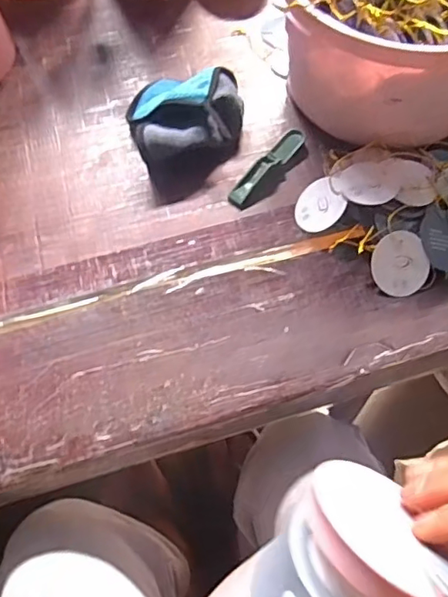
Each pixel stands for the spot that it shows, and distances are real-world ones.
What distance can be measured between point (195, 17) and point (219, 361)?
0.424 metres

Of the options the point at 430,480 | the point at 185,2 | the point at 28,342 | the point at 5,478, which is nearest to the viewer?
the point at 430,480

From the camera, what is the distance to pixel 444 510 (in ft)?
0.847

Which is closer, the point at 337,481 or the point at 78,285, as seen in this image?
the point at 337,481

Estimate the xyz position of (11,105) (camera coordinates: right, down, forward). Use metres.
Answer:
(-0.221, -0.201, 0.586)

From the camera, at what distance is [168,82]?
1.855 ft

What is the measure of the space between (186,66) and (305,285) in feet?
0.970

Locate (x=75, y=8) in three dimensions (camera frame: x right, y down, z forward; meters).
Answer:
(-0.175, -0.345, 0.659)

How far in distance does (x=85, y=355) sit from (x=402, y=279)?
26.7 cm

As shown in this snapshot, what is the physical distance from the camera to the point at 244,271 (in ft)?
1.583

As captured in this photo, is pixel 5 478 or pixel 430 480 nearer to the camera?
pixel 430 480

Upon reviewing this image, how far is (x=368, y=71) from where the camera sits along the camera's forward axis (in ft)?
1.469

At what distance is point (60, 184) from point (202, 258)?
16.1 centimetres

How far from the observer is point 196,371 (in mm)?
445

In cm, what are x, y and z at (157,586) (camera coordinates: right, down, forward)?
(-5.6, 24.5, 49.4)

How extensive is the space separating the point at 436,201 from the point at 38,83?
0.429 metres

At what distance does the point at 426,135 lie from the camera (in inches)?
20.17

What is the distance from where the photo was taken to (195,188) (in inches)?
20.71

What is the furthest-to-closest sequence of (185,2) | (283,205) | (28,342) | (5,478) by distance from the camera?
1. (185,2)
2. (283,205)
3. (28,342)
4. (5,478)

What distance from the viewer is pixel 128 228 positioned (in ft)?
1.672

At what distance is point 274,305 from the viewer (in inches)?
18.46

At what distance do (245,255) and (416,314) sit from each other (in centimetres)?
15.3
